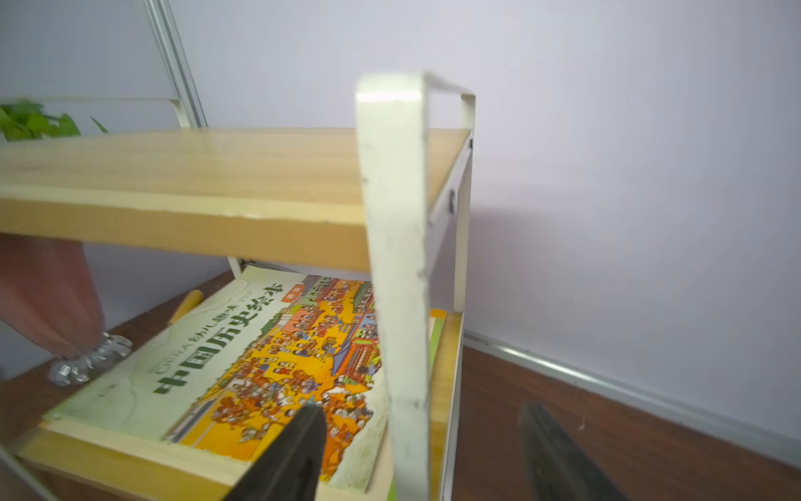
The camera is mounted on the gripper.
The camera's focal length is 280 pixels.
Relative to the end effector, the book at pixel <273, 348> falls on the left.
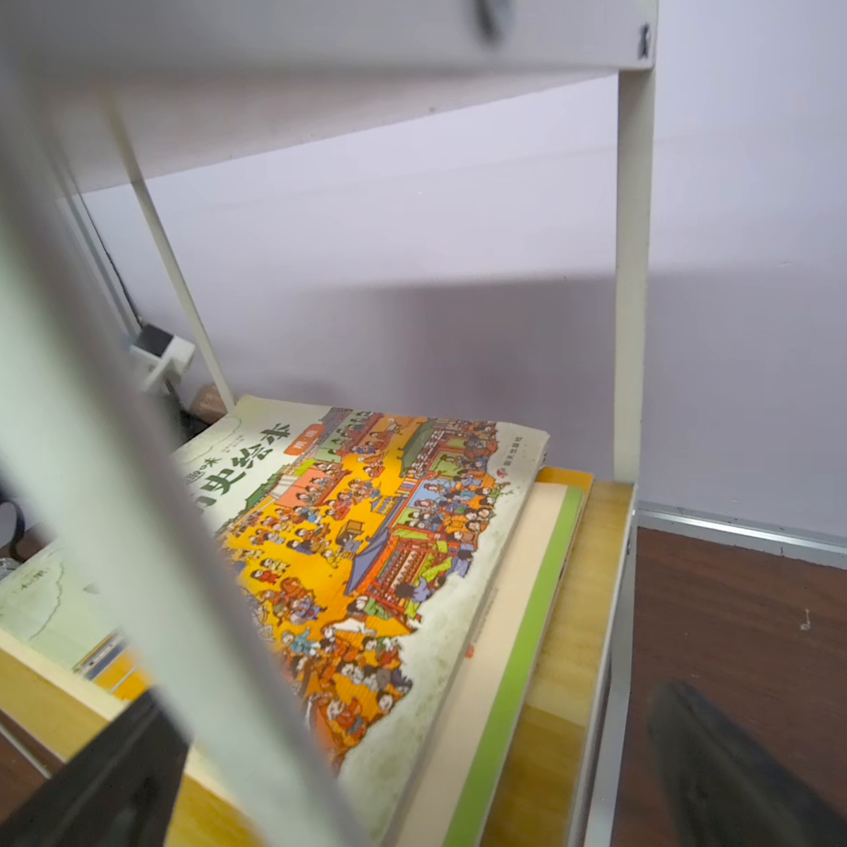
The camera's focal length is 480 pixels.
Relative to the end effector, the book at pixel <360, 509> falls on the left.
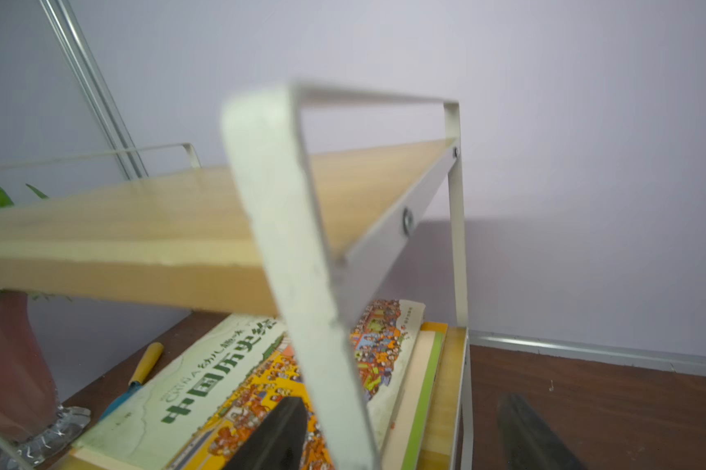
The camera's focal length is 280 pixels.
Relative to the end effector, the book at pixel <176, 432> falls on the left.
